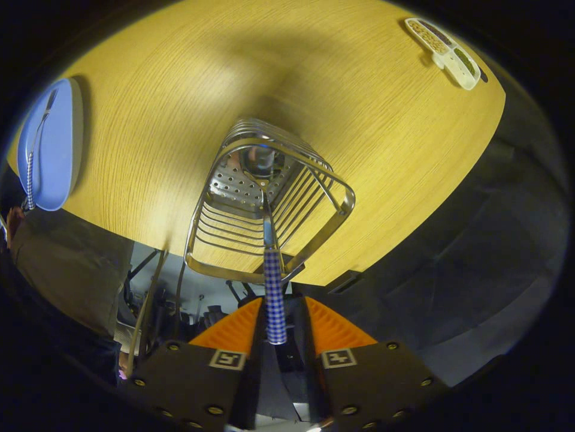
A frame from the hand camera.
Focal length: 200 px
Which of the spot at pixel <383, 159> and the spoon at <273, 288> is the camera farther from? -> spot at pixel <383, 159>
What's the depth of the table at <389, 150> in this frame, in centimeters? Roughly is fine. Number only. -> 20
Verify: the spot at pixel <371, 126> has smaller depth from the camera than the spot at pixel <339, 245>. Write 1 for yes and 0 for no. -> 1
Checking: how far is the spoon at <273, 288> from the table at <389, 150>, in centimeters? Roughly is fine. Number only. -> 21
For my depth test, please say which of the spot at pixel <287, 180> and the spot at pixel <352, 89> is the farther object. -> spot at pixel <287, 180>
How far is the spot at pixel <339, 245> away from the spot at pixel <383, 159>, in centimeters? Roughly is fine. Number only. -> 17
